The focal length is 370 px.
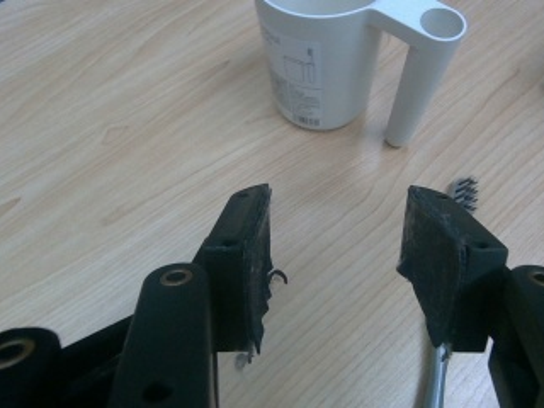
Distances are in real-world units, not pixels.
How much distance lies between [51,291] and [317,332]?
16.0 cm

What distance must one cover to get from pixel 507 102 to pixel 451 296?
244mm

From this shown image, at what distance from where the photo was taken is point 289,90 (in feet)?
0.748

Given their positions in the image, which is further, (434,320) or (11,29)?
(11,29)

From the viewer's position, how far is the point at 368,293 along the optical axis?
0.695 ft

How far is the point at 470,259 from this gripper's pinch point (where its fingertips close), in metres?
0.046

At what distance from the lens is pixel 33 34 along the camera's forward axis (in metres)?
0.327

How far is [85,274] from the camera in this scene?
0.234 meters

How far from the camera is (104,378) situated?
0.067m

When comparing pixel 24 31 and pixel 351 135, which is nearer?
pixel 351 135

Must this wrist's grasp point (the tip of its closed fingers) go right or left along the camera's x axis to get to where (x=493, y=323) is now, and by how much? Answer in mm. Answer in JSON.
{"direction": "right", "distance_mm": 27}

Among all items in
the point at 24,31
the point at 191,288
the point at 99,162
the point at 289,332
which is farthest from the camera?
the point at 24,31

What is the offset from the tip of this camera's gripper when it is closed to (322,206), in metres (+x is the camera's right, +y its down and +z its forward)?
(0.013, -0.006, 0.125)

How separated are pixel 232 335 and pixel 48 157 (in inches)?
9.83

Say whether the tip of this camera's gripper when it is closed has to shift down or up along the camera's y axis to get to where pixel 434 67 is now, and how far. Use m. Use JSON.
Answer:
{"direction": "up", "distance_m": 0.075}

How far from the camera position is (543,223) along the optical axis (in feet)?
0.713

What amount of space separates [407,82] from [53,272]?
9.31 inches

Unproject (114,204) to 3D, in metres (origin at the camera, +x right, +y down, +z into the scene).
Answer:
(-0.102, 0.001, 0.252)

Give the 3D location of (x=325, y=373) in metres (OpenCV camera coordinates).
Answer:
(0.029, 0.091, 0.197)

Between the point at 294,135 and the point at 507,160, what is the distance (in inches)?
5.79

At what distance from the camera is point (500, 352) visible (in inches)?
2.72

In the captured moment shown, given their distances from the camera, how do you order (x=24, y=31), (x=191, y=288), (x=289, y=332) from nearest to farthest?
1. (x=191, y=288)
2. (x=289, y=332)
3. (x=24, y=31)

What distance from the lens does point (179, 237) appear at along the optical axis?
0.781ft

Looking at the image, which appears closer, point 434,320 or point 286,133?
point 434,320

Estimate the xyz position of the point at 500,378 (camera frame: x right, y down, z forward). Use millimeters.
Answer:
(44, 33, 67)

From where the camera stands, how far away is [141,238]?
0.240 metres
